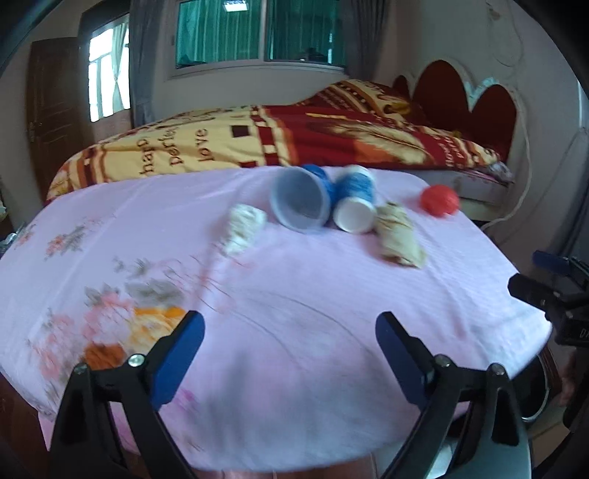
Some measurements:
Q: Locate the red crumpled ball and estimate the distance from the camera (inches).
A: (440, 201), 13 inches
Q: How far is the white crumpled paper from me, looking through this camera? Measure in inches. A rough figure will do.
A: 10 inches
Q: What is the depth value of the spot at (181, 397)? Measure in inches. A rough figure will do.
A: 5 inches
